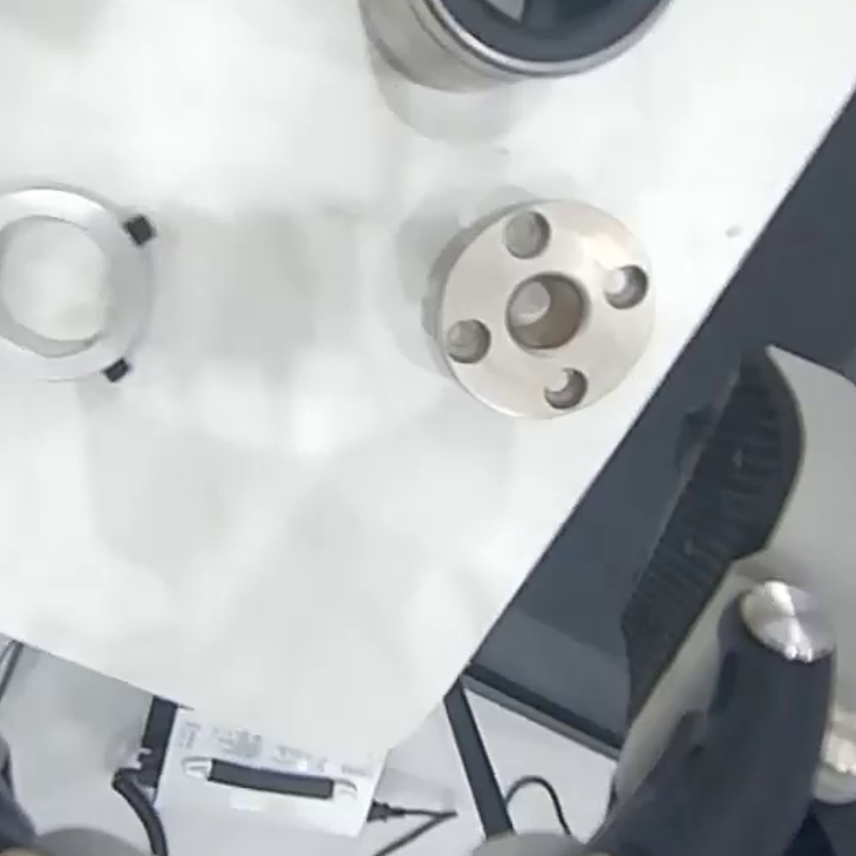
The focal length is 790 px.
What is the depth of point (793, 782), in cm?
6.8
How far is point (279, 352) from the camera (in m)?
0.222
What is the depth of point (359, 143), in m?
0.206
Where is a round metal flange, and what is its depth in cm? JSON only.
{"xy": [539, 314], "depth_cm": 20.9}
